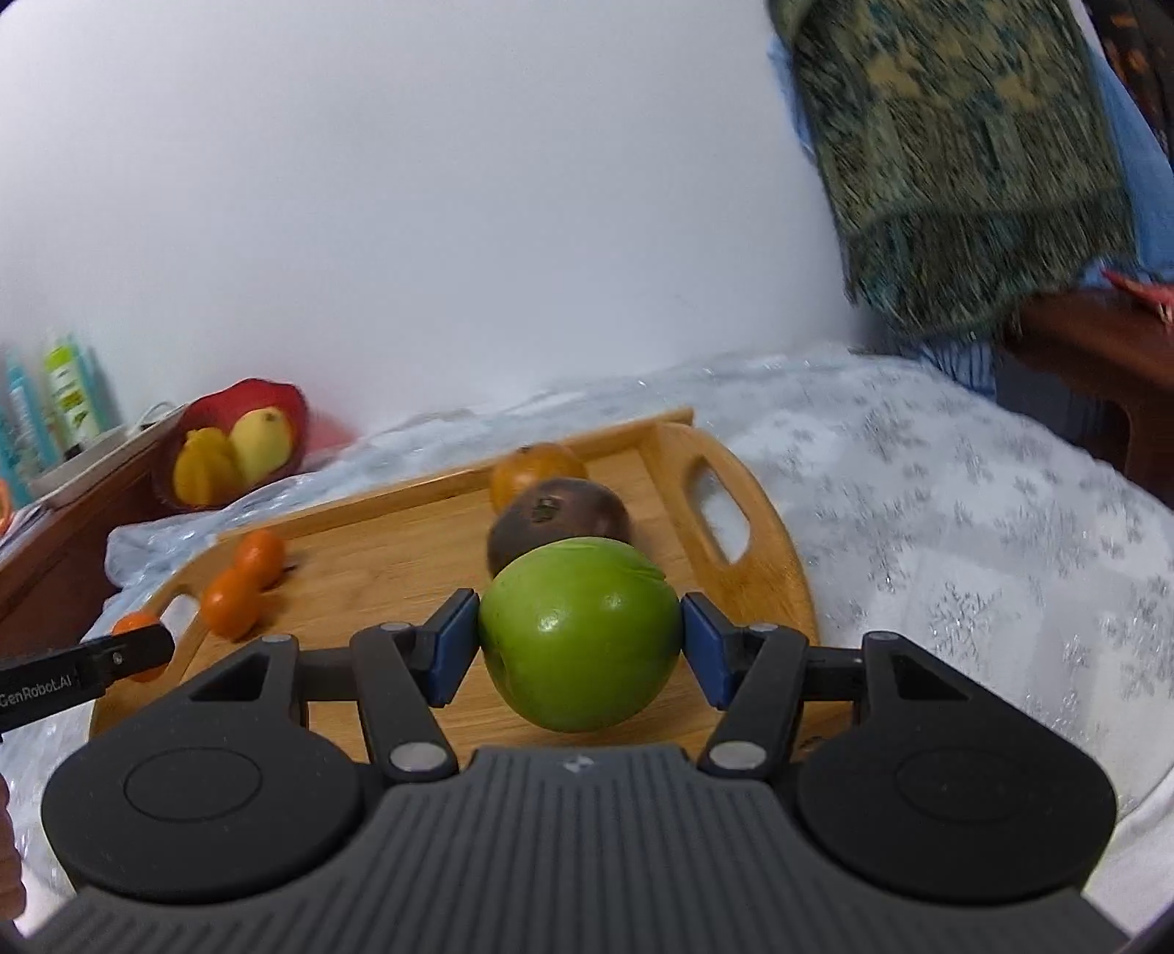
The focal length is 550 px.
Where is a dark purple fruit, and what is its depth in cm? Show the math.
Position in the image: (557, 514)
Edge pixels: (487, 536), (623, 504)
Size in the image = √((623 − 487)² + (536 − 504)²) = 140 px
Physical size ≈ 6.1 cm
Distance = focal length × physical size / size in the image = 550 × 6.1 / 140 = 24.0 cm
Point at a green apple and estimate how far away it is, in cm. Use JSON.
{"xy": [579, 632], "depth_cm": 11.2}
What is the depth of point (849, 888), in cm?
3.4
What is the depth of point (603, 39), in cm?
51.2
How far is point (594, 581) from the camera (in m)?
0.12
